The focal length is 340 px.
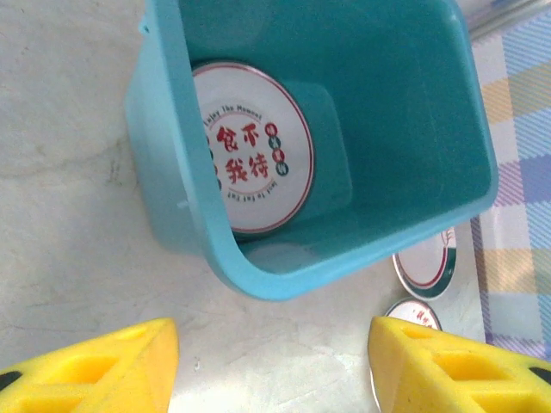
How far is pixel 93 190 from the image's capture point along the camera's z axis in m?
0.300

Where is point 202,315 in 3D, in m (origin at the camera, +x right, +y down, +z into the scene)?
(-0.069, 0.110, 0.343)

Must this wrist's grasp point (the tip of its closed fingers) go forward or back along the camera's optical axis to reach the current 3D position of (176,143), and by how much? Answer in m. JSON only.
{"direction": "forward", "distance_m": 0.074}

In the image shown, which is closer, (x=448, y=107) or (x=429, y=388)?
(x=429, y=388)

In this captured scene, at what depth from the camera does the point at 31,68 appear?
0.933 feet

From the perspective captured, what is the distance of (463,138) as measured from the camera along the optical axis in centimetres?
35.9

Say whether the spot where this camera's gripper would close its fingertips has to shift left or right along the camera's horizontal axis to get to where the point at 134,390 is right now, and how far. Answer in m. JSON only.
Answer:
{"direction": "left", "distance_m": 0.028}

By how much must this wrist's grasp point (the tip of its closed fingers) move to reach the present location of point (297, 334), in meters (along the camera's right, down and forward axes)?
(0.032, 0.117, 0.313)

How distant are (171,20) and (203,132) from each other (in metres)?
0.058

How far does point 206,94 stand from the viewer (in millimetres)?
328

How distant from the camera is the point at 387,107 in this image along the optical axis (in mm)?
418

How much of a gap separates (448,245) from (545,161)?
0.850 feet

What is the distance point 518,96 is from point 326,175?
50.1 cm

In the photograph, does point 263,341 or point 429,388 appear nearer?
point 429,388

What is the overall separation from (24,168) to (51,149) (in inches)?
1.00

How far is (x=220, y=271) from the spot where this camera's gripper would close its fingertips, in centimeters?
7.9

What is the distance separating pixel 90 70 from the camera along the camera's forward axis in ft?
1.019

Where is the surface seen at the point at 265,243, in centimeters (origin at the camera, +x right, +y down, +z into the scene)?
(-0.5, 3.5, 33.1)

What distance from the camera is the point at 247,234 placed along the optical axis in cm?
32.9

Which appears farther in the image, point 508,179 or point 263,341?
point 508,179

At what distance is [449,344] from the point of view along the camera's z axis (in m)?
0.073

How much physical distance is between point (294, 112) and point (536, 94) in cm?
56.6

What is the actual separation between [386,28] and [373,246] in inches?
10.65

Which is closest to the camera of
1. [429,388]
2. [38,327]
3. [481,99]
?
[429,388]

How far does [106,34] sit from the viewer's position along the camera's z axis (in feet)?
1.056

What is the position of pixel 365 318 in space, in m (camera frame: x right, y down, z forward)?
(0.134, 0.157, 0.475)

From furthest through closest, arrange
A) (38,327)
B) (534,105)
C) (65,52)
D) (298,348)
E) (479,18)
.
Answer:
(479,18) > (534,105) > (298,348) > (65,52) > (38,327)
